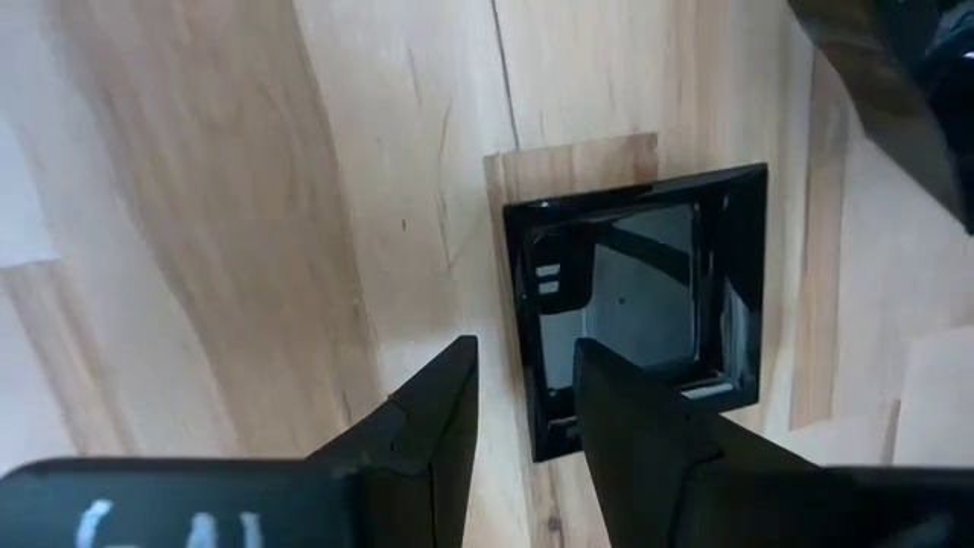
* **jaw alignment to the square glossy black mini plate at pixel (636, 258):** 3 cm right and 2 cm up.
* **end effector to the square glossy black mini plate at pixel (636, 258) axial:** 2 cm.
